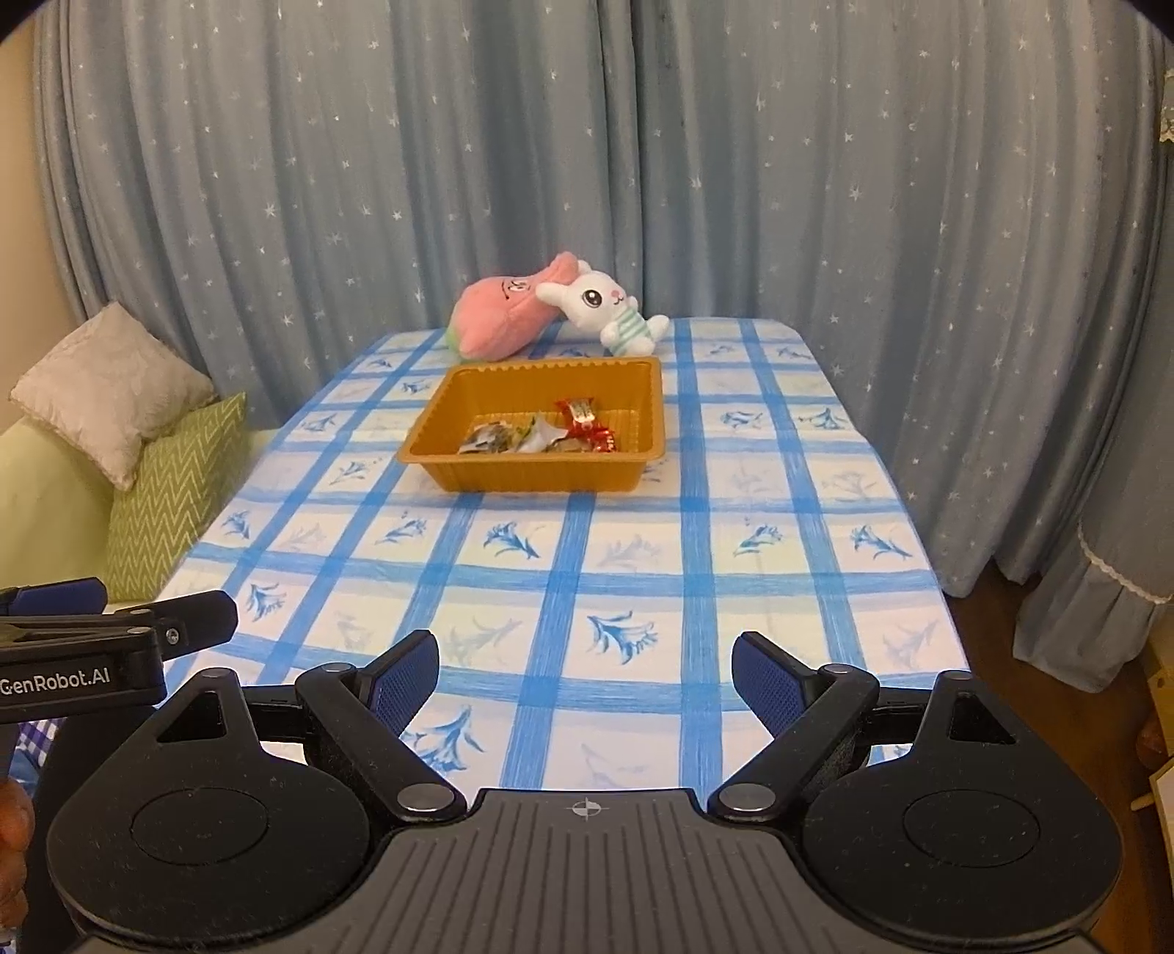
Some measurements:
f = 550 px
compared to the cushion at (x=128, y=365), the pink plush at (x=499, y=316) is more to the right in this shot.
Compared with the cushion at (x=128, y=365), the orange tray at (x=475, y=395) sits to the right in the photo.
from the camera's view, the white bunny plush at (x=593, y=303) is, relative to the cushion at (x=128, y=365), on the right.
